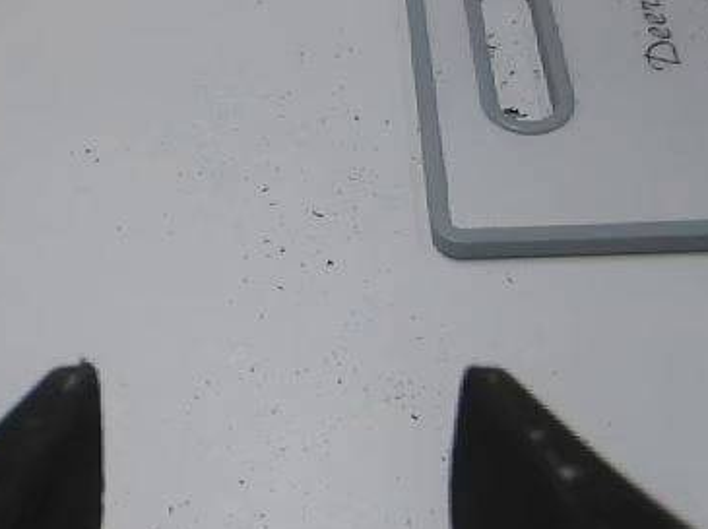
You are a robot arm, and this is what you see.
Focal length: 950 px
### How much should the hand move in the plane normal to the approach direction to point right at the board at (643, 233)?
147 millimeters right; 77 millimeters down.

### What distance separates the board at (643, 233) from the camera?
376 millimeters.

